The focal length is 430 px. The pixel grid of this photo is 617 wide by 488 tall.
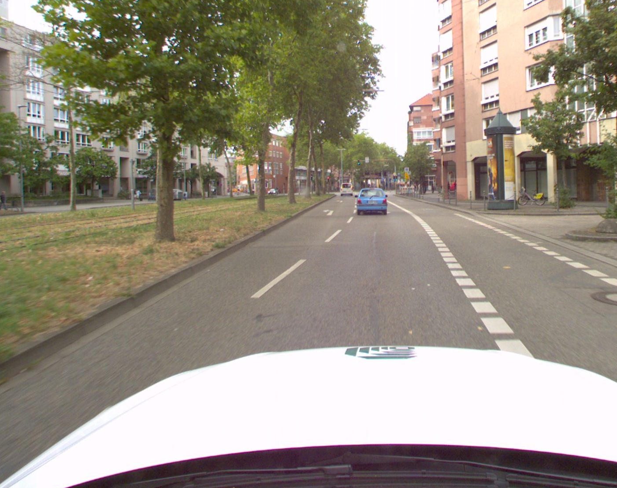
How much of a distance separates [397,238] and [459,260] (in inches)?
152

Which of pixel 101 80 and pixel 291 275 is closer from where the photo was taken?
pixel 291 275

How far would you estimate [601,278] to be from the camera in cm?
629

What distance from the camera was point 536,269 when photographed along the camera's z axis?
7.21 metres

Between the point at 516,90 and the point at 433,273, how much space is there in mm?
24927

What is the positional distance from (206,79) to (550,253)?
8.65m

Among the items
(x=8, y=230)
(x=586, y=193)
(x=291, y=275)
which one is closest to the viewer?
(x=291, y=275)

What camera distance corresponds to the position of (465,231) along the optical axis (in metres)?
13.2

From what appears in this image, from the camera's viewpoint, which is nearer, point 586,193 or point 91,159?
point 586,193

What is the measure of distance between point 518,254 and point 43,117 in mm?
61378

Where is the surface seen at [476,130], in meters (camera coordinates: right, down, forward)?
(13.09, -8.54, 30.71)

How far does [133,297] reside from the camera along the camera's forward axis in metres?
6.02

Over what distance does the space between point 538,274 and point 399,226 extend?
28.2 ft

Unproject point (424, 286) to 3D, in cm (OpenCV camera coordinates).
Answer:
(177, 62, 636)

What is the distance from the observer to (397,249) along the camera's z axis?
10.1 metres

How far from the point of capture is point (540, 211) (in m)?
18.4

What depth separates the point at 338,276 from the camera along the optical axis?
7.41 metres

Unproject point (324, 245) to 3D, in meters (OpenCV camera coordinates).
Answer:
(0.48, 0.00, 11.26)

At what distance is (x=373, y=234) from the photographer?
13.2m

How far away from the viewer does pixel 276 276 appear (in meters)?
7.53

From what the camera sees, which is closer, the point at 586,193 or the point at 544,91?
the point at 544,91

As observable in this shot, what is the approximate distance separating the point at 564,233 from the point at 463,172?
2234cm

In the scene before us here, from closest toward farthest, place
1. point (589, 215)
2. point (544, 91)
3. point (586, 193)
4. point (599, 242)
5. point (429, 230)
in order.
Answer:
point (599, 242) < point (429, 230) < point (589, 215) < point (544, 91) < point (586, 193)
